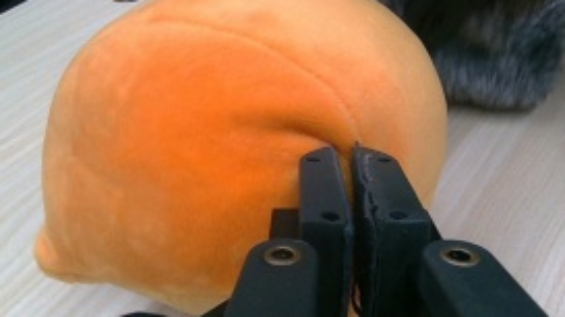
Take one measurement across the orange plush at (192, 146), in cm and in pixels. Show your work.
Actual size ~ 12.4 cm
Opposite edges: (45, 220), (414, 37)
Size in pixels = sqrt((414 - 45)**2 + (220 - 37)**2) = 412 px
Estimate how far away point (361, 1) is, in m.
0.145
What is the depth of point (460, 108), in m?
0.235
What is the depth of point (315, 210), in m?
0.080
